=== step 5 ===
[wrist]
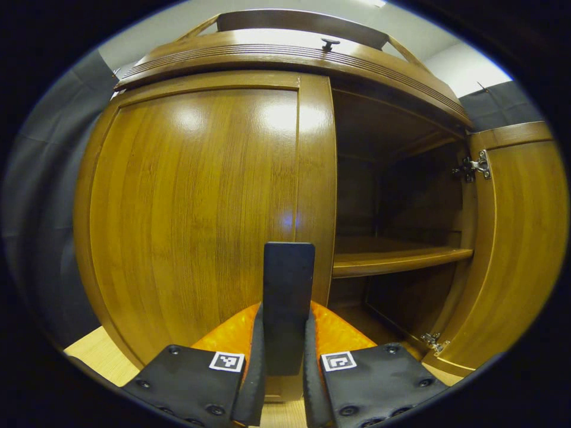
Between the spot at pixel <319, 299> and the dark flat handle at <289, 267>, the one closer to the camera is the dark flat handle at <289, 267>.
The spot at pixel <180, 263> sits 143 millimetres from the camera.
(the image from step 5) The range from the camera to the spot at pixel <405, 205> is 394 millimetres.
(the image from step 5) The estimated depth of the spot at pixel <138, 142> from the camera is 133 millimetres.
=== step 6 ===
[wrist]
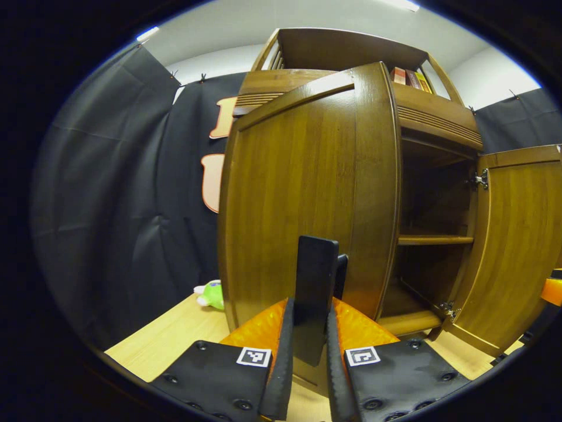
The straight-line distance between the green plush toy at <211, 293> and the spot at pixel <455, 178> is 861 millimetres.
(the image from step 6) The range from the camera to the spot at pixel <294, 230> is 203 millimetres.
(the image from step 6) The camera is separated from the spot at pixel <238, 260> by 297 millimetres.
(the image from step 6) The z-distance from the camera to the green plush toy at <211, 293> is 563 millimetres.
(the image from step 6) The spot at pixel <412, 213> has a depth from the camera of 579 millimetres.
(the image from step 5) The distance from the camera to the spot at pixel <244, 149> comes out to 149 millimetres.
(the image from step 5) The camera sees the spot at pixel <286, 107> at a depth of 152 millimetres.
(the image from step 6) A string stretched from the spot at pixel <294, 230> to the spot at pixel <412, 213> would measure 606 millimetres.
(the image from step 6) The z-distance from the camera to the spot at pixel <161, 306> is 695 millimetres.
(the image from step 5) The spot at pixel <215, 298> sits 147 millimetres from the camera.
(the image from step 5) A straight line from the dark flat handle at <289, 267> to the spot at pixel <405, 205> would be 406 millimetres long.
